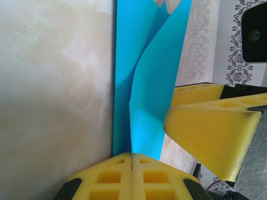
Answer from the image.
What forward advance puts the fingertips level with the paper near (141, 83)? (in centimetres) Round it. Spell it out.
Two centimetres.
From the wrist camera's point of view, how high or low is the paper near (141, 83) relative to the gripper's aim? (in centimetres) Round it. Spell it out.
Four centimetres up.
